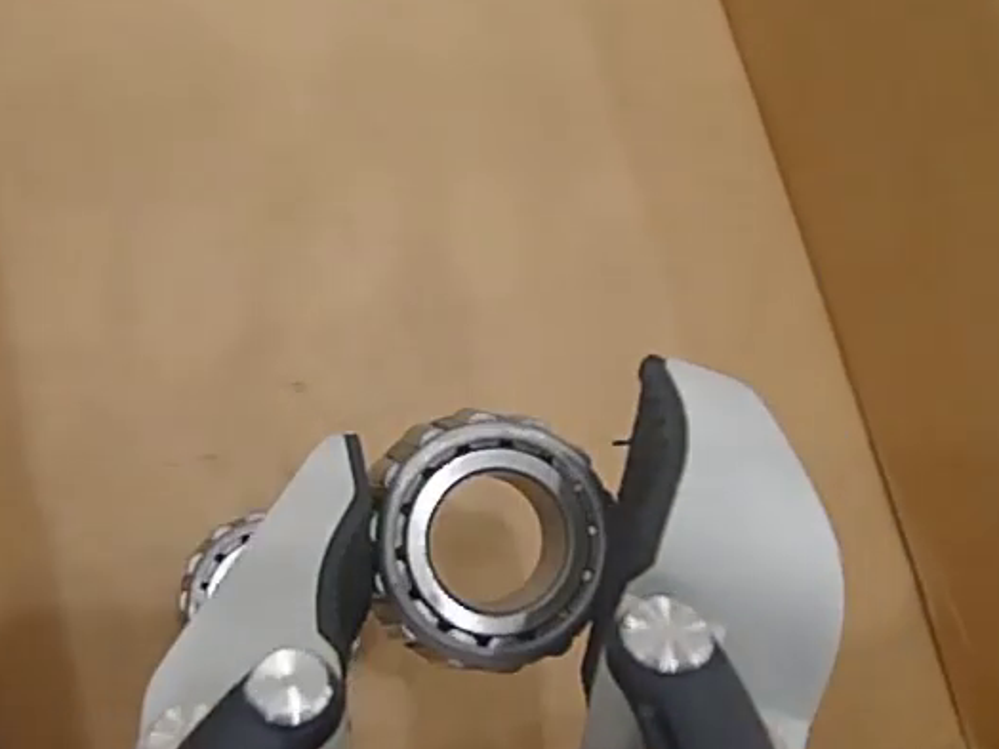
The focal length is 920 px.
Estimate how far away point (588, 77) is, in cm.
21.2
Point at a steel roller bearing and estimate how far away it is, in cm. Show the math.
Location: (490, 633)
Edge pixels: (490, 414), (490, 669)
Span in pixels = 669 - 414 = 255 px
Real span ≈ 3.4 cm
Distance from the camera = focal length × real span / span in pixels = 920 × 3.4 / 255 = 12.3 cm
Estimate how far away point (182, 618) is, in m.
0.178
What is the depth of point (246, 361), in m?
0.193
